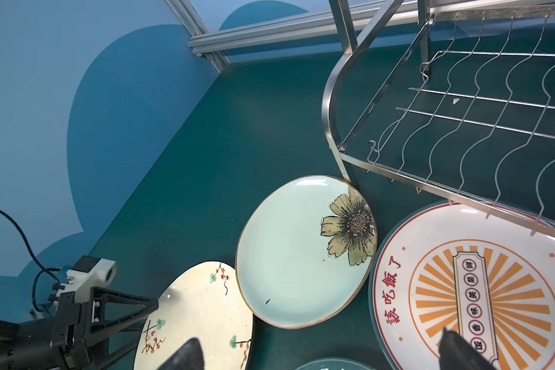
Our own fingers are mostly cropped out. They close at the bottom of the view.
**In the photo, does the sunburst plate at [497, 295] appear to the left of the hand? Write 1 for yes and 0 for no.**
0

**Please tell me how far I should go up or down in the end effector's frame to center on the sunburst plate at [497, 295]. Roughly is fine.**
10 cm down.

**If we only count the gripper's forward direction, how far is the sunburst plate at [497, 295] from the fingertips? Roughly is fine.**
12 cm.

